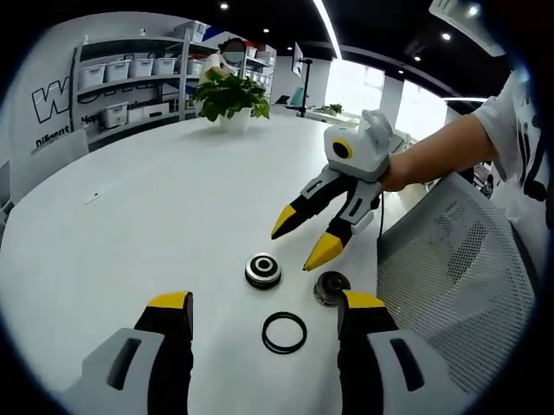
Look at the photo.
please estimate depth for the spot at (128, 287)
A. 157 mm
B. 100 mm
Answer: A.
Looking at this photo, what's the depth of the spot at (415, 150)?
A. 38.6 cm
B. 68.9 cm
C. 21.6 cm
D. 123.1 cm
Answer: C.
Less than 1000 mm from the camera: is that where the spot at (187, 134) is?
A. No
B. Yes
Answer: B.
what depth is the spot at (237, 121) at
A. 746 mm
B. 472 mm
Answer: A.
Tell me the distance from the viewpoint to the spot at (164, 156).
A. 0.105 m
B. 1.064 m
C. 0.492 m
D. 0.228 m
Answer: C.
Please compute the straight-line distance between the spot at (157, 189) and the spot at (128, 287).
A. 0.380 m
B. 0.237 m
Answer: B.
